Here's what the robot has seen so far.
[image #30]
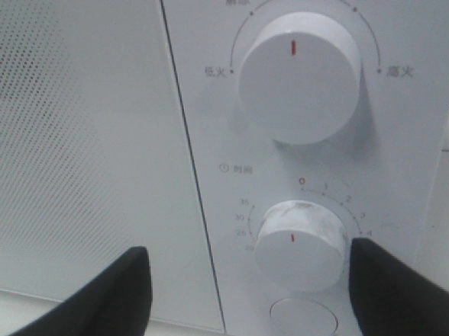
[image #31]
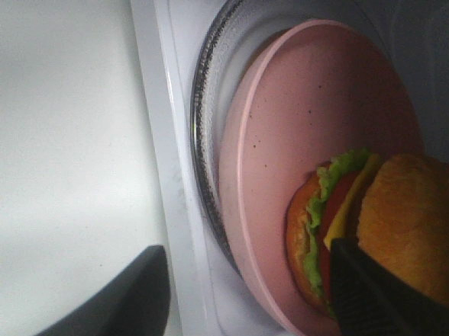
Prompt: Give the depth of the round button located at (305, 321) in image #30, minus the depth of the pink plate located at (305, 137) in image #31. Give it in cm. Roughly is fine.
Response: -8 centimetres

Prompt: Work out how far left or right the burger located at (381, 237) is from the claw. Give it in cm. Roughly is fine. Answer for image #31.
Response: Right 7 centimetres

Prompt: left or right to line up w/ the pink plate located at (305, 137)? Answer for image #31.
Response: Right

